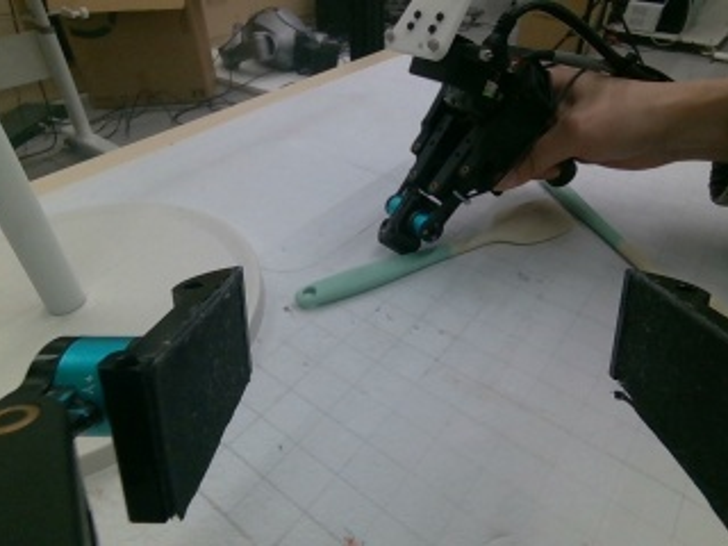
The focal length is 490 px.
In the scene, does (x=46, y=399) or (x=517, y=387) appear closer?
(x=46, y=399)

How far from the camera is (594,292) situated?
11.40 inches

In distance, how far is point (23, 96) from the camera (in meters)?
2.056

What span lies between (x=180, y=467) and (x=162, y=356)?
0.017m

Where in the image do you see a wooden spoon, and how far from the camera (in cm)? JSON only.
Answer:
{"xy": [531, 221], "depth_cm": 34.8}

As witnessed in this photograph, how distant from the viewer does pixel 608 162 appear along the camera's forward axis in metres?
0.307

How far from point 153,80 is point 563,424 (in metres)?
2.392

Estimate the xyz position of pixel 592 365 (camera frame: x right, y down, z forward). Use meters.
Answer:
(0.116, 0.047, 0.246)

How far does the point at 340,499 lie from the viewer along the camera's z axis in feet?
0.642

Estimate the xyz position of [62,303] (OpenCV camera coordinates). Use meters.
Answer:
(-0.158, 0.016, 0.262)

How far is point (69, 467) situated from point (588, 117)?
11.78 inches

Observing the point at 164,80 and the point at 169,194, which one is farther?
the point at 164,80

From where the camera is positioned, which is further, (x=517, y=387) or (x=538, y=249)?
(x=538, y=249)

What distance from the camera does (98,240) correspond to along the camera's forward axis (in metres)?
0.316

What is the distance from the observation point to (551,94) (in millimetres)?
278

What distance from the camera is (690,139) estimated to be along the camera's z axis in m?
0.282

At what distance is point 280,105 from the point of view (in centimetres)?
53.2

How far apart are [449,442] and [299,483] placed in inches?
2.60
